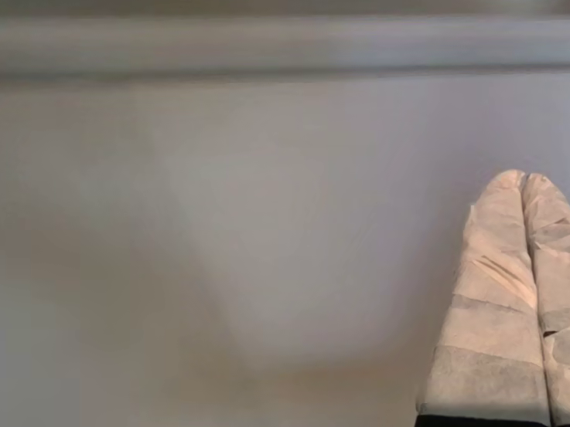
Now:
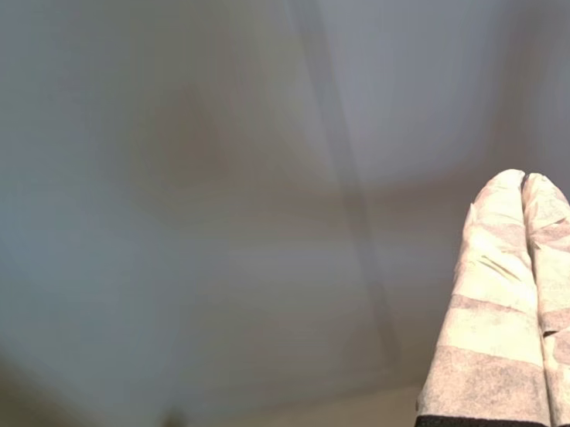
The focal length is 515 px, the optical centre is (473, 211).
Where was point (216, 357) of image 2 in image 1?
out of view
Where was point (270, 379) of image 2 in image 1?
out of view
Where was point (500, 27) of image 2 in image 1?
[400, 252]
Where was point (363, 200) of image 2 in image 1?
[254, 401]
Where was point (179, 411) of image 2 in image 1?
out of view
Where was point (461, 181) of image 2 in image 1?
[367, 375]
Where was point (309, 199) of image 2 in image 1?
[189, 406]
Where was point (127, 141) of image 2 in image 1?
out of view
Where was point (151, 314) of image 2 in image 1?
out of view
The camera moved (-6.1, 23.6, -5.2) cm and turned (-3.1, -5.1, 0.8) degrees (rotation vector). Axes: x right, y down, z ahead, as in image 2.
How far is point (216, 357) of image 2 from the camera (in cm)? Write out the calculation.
Match in image 1: out of view, so can't triangulate
Estimated depth ≈ 97.2 cm
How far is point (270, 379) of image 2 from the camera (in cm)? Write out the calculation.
Match in image 1: out of view, so can't triangulate
Estimated depth ≈ 106.5 cm
